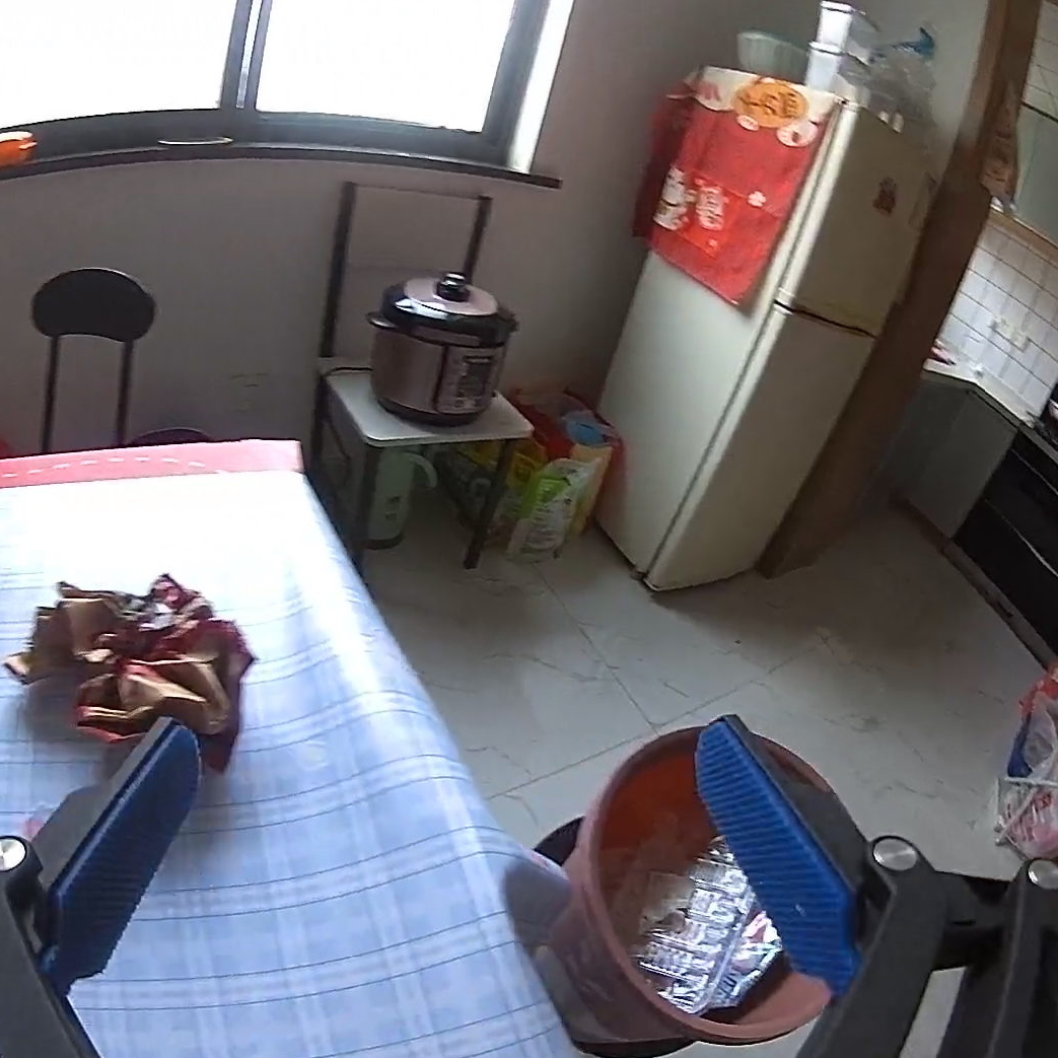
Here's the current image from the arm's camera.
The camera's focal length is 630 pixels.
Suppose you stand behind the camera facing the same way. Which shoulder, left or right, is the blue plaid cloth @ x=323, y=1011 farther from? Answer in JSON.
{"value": "right"}
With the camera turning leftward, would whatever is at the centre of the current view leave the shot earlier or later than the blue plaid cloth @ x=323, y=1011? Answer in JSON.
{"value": "earlier"}
